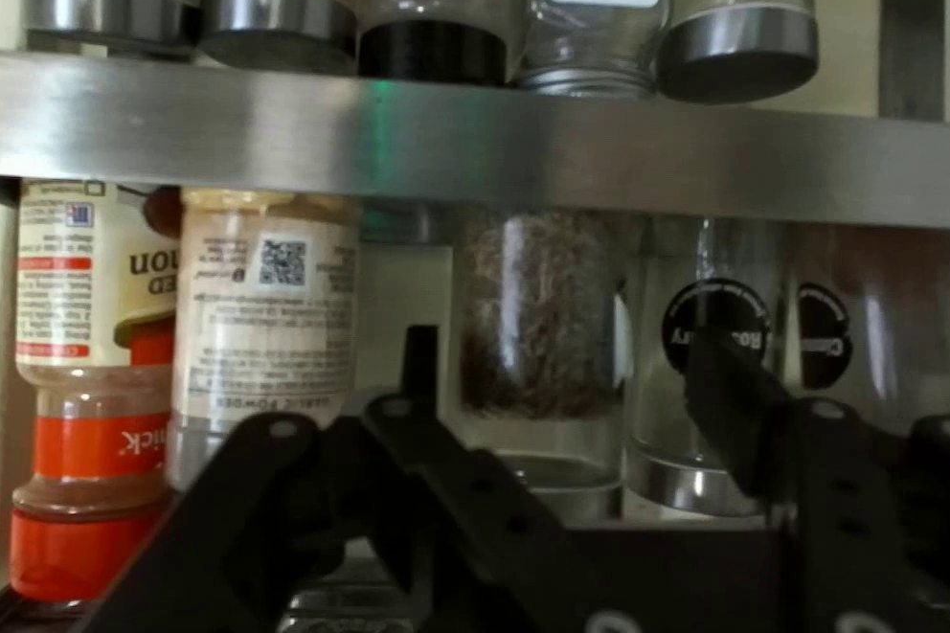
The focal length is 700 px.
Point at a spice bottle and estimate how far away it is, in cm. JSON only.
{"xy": [268, 241], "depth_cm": 15.7}
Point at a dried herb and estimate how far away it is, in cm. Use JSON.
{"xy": [536, 289], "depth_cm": 15.4}
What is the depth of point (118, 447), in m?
0.17
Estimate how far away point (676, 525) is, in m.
0.10
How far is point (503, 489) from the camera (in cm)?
9.4
